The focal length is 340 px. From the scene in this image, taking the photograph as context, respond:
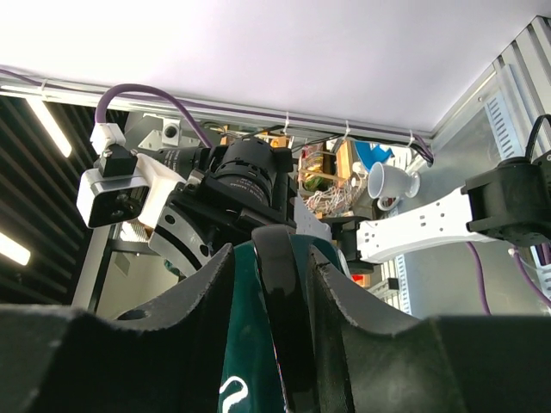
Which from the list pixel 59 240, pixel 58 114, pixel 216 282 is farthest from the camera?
pixel 59 240

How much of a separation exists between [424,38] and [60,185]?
3750 millimetres

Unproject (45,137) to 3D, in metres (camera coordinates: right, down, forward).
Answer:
(-2.167, -0.645, 3.119)

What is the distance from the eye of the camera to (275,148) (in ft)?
1.100

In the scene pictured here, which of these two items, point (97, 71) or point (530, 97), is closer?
point (530, 97)

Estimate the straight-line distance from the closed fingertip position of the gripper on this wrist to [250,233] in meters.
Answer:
0.095

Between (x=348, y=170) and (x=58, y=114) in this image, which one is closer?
(x=348, y=170)

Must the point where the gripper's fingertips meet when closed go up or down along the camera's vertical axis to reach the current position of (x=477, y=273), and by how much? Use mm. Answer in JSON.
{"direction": "down", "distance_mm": 96}

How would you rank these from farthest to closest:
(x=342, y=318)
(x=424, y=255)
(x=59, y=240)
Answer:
(x=59, y=240)
(x=424, y=255)
(x=342, y=318)

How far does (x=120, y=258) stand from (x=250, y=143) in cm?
425.3

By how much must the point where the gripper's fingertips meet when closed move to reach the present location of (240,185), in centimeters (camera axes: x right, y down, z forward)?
(-2.6, -3.5, 12.2)

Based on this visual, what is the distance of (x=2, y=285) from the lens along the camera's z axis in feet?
9.549

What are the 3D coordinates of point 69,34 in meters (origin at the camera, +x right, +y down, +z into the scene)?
(-0.355, -0.293, 0.571)

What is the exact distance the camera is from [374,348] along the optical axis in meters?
0.051

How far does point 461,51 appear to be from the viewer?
22.10 inches

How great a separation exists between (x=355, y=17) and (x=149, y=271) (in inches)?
162.49

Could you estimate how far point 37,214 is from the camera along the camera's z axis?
3141 mm

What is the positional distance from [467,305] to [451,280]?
5.9 centimetres

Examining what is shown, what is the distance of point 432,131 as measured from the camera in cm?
73.6

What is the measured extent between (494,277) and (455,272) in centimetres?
9.8

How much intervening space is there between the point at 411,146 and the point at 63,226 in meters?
3.743

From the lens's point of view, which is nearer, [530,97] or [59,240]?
[530,97]

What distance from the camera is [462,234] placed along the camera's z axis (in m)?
0.395

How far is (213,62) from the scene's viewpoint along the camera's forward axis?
611 millimetres

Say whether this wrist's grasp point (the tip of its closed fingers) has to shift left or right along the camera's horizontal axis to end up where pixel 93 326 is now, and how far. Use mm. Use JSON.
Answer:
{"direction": "left", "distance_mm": 18}

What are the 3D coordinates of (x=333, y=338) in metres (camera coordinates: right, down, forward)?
(0.012, 0.029, 0.073)

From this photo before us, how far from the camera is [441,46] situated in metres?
0.556
